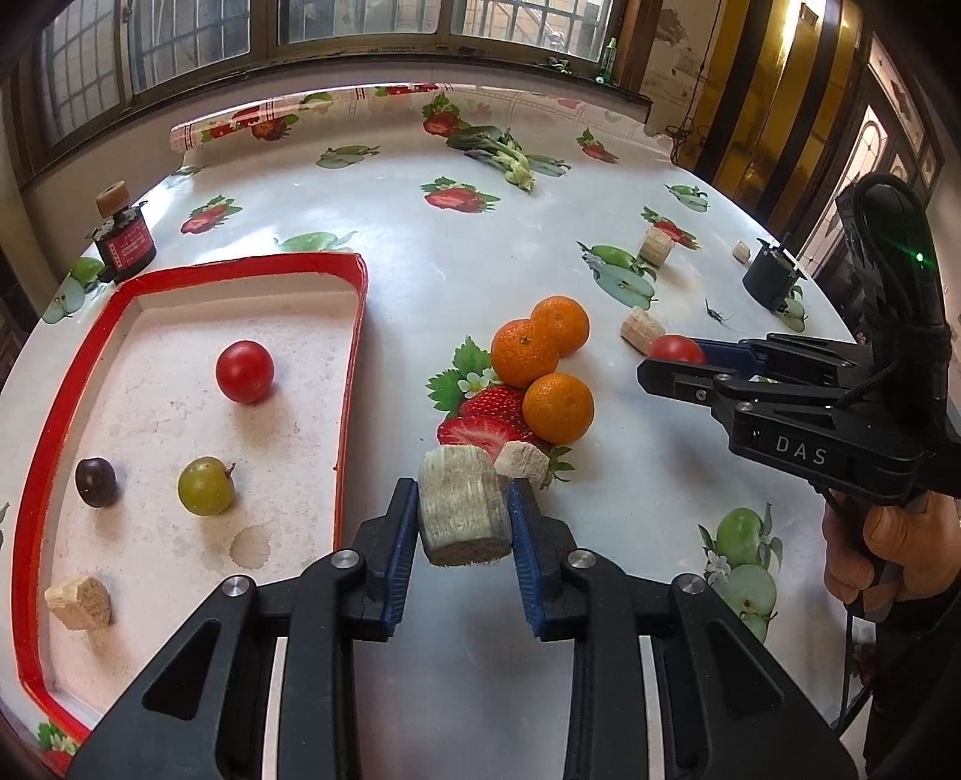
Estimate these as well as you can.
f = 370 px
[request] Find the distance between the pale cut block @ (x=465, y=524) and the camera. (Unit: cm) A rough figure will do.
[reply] 10 centimeters
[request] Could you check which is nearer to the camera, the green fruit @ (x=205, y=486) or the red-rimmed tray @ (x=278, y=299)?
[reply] The green fruit
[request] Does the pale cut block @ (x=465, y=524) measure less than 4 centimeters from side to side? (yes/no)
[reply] Yes
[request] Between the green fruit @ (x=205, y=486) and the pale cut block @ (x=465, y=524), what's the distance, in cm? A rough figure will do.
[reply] 11 centimeters
